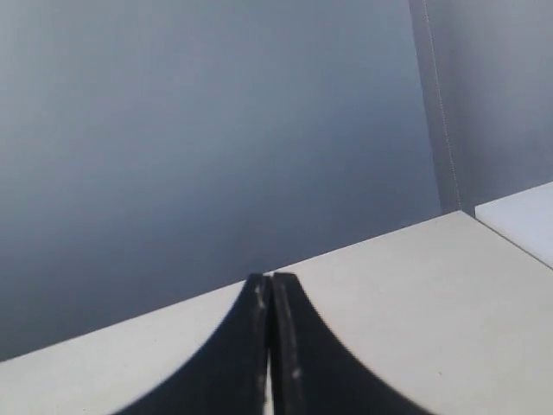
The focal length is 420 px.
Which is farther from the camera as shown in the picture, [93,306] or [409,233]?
[93,306]

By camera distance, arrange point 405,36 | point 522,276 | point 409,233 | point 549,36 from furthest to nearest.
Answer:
point 405,36, point 549,36, point 409,233, point 522,276

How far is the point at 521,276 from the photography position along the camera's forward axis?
0.564 meters

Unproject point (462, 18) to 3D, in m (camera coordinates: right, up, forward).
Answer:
(0.385, 0.352, 0.883)

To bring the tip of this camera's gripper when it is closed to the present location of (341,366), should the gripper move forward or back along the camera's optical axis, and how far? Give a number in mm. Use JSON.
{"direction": "back", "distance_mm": 47}

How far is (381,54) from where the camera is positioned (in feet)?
3.018

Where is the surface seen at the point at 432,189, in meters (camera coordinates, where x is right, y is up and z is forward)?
(0.381, 0.001, 1.037)

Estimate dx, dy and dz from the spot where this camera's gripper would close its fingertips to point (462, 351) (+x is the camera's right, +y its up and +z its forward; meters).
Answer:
(0.210, -0.148, 0.360)

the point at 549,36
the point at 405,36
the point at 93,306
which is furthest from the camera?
the point at 93,306

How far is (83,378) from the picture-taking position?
637 mm

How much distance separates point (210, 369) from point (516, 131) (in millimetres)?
1021

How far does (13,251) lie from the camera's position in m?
0.953

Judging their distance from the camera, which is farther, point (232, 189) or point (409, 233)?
point (232, 189)

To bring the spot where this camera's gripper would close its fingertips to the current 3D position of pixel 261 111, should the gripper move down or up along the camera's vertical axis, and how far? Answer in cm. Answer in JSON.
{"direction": "up", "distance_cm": 20.3}

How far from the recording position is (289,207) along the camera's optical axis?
3.254ft

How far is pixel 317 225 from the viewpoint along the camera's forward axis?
1015 millimetres

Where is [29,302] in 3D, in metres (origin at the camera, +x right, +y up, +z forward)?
(-0.566, -0.258, 0.992)

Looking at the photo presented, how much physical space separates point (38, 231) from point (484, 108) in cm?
101.6

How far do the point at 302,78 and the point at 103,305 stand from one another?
2.302 feet

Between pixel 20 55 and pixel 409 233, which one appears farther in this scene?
pixel 20 55

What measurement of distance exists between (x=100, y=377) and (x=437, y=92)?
0.861 metres

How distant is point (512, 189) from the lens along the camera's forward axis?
984 mm

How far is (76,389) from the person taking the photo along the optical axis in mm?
616

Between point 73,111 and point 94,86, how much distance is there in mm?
71

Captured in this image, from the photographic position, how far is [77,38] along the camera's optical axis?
2.731ft

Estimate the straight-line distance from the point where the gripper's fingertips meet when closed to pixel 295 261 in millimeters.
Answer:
940

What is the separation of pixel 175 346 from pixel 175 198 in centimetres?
39.3
